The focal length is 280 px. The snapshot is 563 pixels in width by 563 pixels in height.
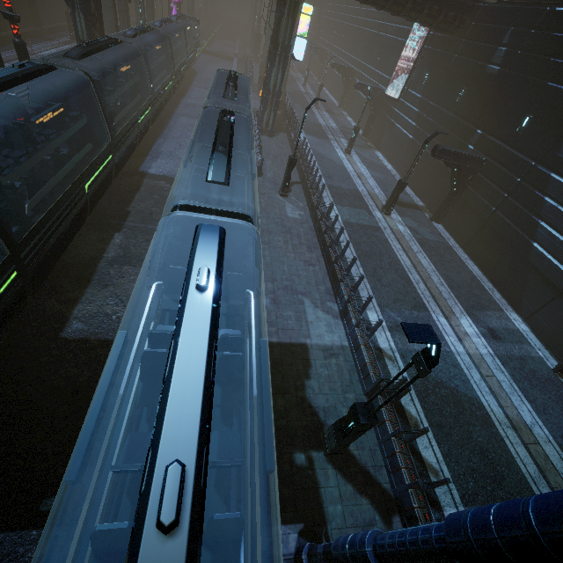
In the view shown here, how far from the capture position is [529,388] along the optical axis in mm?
11656

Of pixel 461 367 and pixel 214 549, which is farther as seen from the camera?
pixel 461 367

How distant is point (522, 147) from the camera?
1595 centimetres

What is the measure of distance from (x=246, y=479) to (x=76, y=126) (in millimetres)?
13359

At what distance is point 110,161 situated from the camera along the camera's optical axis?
45.3 ft

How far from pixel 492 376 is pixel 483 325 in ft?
10.0

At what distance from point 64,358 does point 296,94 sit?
44.8m

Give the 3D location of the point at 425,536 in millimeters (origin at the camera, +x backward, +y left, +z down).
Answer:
(-3053, -1560, 2762)

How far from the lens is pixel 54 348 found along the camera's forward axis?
931 cm

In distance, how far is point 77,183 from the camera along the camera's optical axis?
11.0 meters

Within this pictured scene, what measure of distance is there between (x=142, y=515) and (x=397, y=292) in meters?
13.6

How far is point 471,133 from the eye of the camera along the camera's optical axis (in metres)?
19.2

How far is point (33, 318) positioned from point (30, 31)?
40.7m

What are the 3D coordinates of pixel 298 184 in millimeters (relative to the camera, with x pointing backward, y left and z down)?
(-20094, -1224, -6939)

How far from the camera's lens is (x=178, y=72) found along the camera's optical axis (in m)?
27.6

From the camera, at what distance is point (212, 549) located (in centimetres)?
352

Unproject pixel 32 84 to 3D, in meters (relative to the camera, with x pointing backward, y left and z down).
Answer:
(-10.87, 9.63, -7.59)

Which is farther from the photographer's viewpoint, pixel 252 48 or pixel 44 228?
pixel 252 48

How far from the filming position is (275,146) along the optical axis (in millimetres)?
24297

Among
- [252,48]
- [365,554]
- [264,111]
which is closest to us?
[365,554]

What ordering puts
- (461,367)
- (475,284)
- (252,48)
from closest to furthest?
(461,367)
(475,284)
(252,48)

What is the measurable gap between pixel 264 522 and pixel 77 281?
10.7 m

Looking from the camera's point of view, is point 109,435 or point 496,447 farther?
point 496,447
